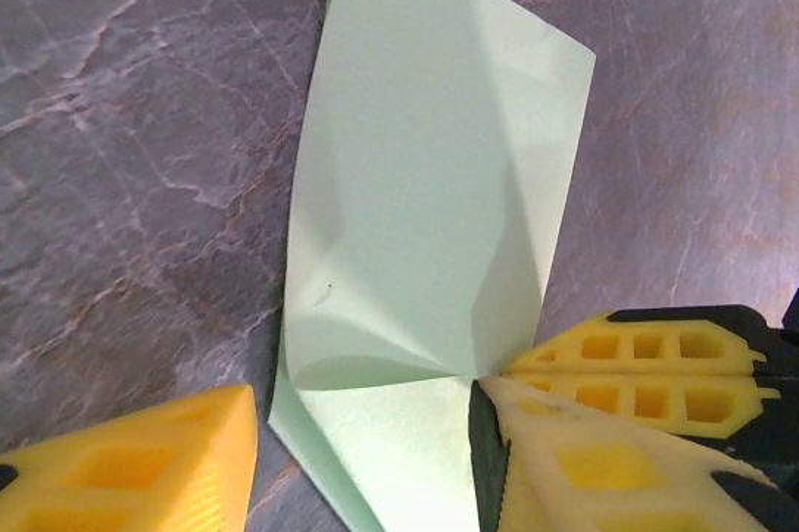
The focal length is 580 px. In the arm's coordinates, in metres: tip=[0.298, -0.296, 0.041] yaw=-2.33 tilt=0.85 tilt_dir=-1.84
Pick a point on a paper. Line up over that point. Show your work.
Paper: at (443, 116)
Where the gripper would land: (262, 364)
Error right in the picture ≈ 0.054 m
Error up in the picture ≈ 0.049 m
Picture right, in the arm's axes = (cos(yaw), sin(yaw)) = (cos(-2.33), sin(-2.33)) = (-0.688, -0.725)
Picture up, in the arm's axes = (-sin(yaw), cos(yaw)) = (0.725, -0.688)
Move = error right × picture right + error up × picture up = 0.054 × (-0.688, -0.725) + 0.049 × (0.725, -0.688) = (-0.002, -0.073) m
Target = tip + move = (0.298, -0.296) + (-0.002, -0.073) = (0.296, -0.369) m
Length of the move = √((-0.002)² + (-0.073)²) = 0.073 m
Lined up to begin with (within 0.02 m)? 0.073 ≥ 0.02, so no
